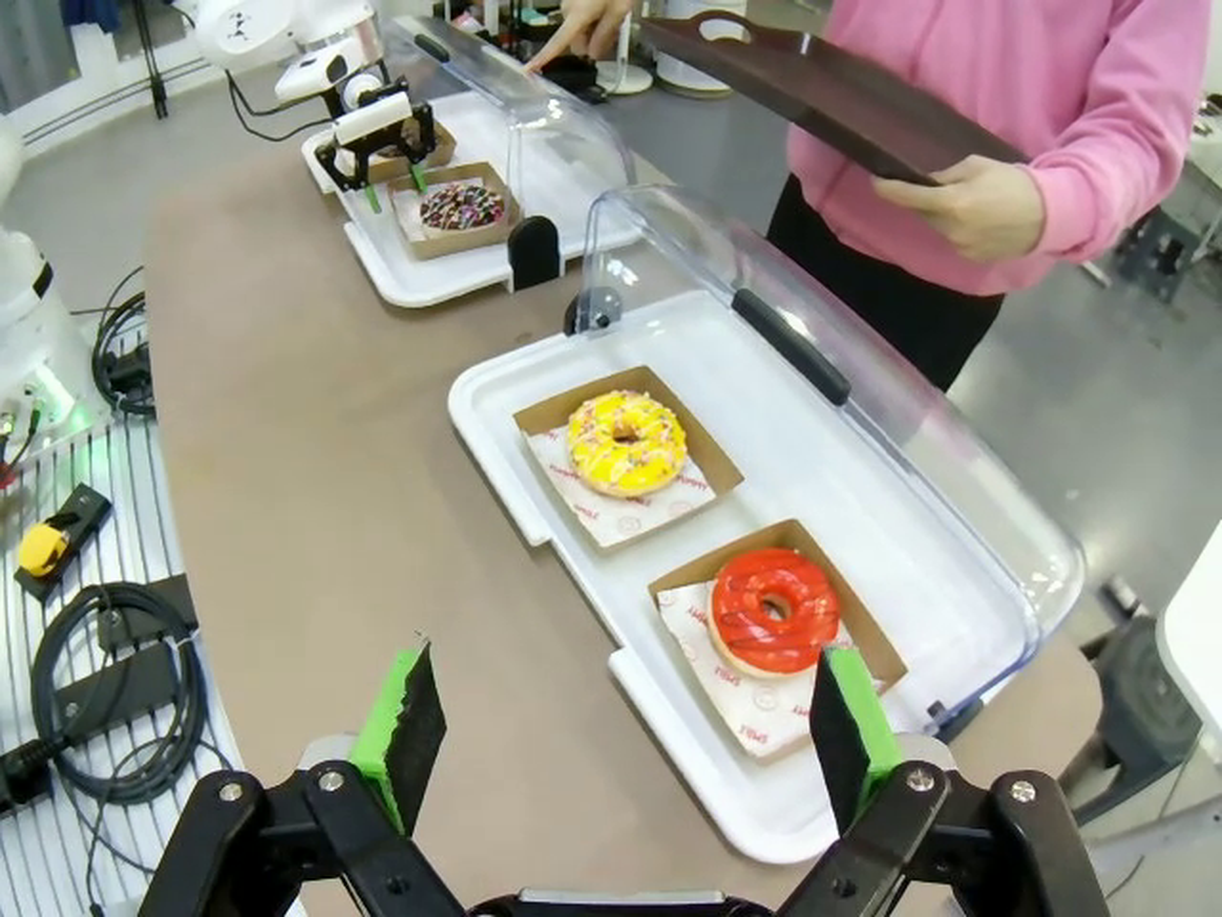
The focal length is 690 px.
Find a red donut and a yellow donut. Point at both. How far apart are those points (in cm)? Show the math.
Red donut: pixel (774, 610), depth ≈ 46.0 cm
Yellow donut: pixel (625, 438), depth ≈ 54.1 cm
Gap across the image ≈ 15.8 cm
Depth gap = 54.1 - 46.0 = 8.1 cm
Total distance = sqrt(gap across the image^2 + depth gap^2) = sqrt(15.8^2 + 8.1^2) = 17.8 cm
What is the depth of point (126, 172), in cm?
246.6
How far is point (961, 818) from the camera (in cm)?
8.6
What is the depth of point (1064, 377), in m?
2.06
